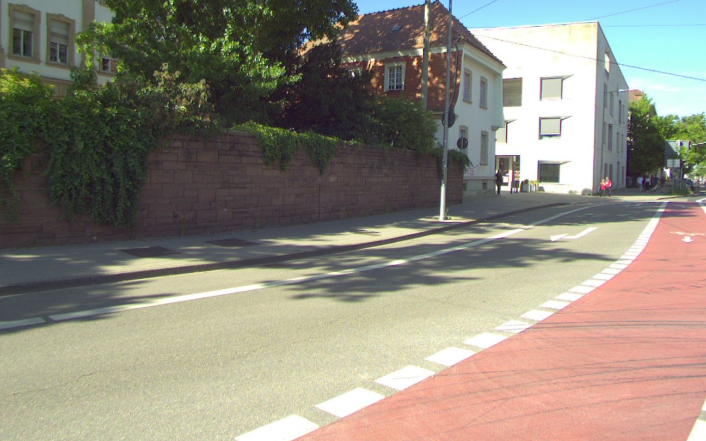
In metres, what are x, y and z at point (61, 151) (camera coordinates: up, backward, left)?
(1.21, -9.39, 5.41)

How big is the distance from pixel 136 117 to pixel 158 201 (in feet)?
6.07

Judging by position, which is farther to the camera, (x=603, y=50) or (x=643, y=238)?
(x=603, y=50)

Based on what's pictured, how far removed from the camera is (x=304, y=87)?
18.5m

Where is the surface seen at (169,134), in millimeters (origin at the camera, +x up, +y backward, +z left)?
(1790, -11334, 4020)

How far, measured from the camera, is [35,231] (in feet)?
31.0

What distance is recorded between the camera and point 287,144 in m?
14.3

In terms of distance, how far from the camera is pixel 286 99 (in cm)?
1724

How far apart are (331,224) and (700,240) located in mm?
8983

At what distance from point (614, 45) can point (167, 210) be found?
5268 centimetres

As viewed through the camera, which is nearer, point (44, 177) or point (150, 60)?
point (44, 177)

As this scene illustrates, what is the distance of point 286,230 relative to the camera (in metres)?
13.4

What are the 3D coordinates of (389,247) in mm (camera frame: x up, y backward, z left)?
(-574, -12371, -784)

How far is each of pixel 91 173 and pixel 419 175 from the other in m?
15.0

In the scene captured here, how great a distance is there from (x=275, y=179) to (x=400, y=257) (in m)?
4.77

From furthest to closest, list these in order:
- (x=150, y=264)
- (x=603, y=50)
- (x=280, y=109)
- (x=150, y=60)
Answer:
(x=603, y=50) → (x=280, y=109) → (x=150, y=60) → (x=150, y=264)

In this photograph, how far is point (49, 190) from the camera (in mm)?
9359

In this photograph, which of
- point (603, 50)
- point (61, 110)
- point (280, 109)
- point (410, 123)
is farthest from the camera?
point (603, 50)

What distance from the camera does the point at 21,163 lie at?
8.95m

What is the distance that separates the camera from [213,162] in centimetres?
1235

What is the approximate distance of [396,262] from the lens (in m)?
10.2

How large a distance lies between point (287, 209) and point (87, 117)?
20.2ft

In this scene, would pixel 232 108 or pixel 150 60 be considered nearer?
pixel 150 60
